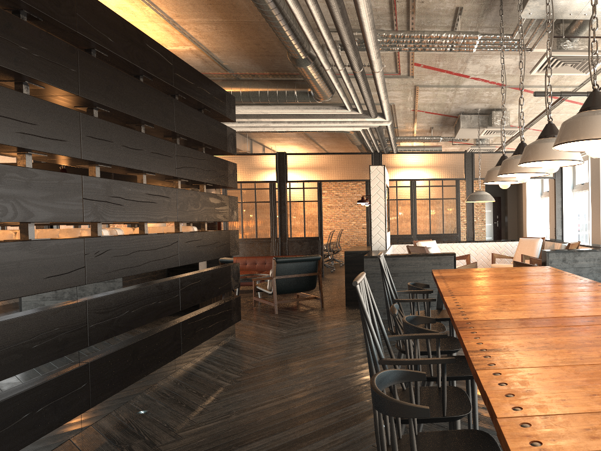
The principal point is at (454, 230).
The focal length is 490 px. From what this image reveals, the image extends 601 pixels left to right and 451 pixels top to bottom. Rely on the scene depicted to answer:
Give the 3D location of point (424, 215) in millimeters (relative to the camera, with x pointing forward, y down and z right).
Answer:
(11527, -359, -726)

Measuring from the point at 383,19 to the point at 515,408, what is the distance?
13.4 ft

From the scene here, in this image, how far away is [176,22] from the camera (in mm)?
4406

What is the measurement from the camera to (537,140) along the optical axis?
2638 millimetres

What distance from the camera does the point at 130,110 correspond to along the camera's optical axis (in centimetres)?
353

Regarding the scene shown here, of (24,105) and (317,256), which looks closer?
(24,105)

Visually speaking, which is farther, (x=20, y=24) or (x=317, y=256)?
(x=317, y=256)

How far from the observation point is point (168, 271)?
13.6 ft

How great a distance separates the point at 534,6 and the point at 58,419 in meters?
4.07

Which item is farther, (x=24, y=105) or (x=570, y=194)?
(x=570, y=194)

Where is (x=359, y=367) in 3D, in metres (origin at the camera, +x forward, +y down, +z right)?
(4.22, 1.19, -0.82)

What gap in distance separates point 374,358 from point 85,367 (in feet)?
7.28

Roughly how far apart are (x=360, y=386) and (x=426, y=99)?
4.87 metres

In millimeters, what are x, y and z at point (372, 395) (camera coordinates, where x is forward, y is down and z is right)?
(1559, 527, -263)

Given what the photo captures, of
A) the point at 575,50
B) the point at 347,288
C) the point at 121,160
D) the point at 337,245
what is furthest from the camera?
the point at 337,245

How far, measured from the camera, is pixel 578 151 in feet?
7.26

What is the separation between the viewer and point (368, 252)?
7.39 meters

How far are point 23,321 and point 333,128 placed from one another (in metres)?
5.50

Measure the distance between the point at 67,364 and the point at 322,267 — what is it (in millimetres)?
8430

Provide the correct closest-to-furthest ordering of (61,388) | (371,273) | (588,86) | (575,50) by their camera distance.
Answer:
(61,388), (575,50), (371,273), (588,86)

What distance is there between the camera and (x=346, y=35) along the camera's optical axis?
3.78 metres

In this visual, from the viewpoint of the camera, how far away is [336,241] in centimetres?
1399

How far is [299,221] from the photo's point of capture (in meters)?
11.3
